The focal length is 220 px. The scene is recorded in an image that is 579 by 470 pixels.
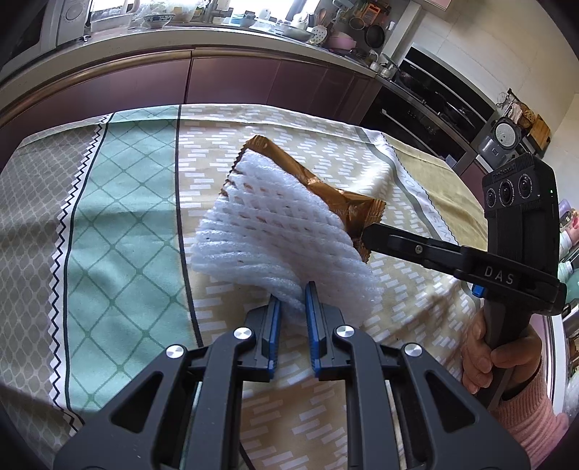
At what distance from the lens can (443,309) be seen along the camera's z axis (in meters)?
0.171

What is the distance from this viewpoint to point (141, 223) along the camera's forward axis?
0.397 feet

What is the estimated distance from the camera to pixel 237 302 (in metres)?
0.118

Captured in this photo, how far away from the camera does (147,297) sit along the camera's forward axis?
0.325 feet

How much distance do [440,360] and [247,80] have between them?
2.471 feet

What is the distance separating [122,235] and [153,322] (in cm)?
6.0

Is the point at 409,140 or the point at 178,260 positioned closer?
the point at 178,260

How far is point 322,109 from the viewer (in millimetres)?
1073

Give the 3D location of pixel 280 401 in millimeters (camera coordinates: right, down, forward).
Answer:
(-6, 85, 90)

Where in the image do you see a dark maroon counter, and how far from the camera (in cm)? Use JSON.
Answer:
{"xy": [217, 76], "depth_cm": 46.1}

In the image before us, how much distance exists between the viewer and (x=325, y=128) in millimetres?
295

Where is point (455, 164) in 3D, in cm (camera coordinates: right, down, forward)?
(116.2, -49.2, 120.7)

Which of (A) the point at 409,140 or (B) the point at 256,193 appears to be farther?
(A) the point at 409,140

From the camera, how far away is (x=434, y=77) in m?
1.226

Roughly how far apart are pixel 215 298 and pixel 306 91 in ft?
3.206

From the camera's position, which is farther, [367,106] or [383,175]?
[367,106]

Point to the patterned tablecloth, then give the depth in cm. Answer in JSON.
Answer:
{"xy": [119, 224], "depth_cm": 11.4}

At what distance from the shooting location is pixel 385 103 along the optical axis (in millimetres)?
1307

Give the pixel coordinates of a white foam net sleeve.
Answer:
(275, 231)

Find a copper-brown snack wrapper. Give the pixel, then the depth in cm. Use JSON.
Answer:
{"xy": [337, 203], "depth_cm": 13.7}

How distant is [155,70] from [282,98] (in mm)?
539

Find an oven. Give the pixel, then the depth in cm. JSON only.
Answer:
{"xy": [416, 124], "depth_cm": 127.0}
